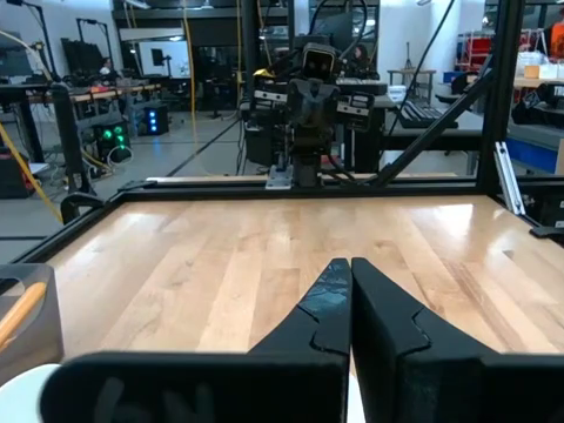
i need the depth for pixel (301, 233)
Tell me briefly.
Looking through the camera, pixel (301, 233) is about 0.60 m away.
How far are pixel (116, 149) and pixel (398, 398) from each other? Tell me briefly.
From pixel (116, 149) to pixel (398, 398) it is 4.68 m.
Estimate how far from the lens pixel (116, 149) is. Tell me briefly.
The estimated depth of pixel (116, 149) from the camera is 4.32 m.
